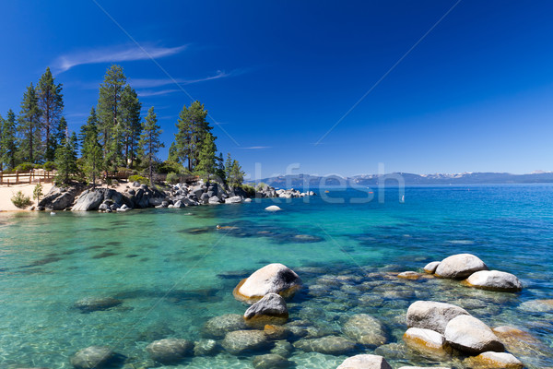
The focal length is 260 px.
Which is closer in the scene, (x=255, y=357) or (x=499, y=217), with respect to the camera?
(x=255, y=357)

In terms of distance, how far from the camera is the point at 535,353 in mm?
6727

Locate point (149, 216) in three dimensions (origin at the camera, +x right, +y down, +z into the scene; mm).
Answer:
(-18550, 4654, 38719)

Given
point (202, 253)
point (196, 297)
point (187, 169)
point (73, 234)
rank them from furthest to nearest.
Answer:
point (187, 169)
point (73, 234)
point (202, 253)
point (196, 297)

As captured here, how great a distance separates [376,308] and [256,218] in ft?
97.8

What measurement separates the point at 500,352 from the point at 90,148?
60.6m

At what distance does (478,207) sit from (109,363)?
65553 millimetres

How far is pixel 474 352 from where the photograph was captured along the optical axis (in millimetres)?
6477

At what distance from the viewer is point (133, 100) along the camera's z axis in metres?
70.7

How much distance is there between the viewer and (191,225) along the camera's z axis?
31.0 meters

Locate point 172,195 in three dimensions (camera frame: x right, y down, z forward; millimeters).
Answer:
(-24021, 2456, 61281)

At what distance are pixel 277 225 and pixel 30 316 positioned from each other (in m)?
24.4

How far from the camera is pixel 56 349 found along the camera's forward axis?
7035 millimetres

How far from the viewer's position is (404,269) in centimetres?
1427

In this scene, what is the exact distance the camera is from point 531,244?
20141 mm

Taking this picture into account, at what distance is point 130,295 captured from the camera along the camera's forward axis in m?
10.9

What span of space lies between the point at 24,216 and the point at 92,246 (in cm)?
2720

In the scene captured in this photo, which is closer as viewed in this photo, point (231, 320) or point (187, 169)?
point (231, 320)

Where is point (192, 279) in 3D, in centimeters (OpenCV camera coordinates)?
(-419, 469, 1314)

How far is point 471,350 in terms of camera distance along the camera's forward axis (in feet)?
21.2

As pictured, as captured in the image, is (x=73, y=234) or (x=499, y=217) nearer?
(x=73, y=234)

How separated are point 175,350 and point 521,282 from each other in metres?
14.6

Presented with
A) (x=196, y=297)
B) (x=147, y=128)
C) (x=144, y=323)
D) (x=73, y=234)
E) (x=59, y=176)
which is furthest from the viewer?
(x=147, y=128)
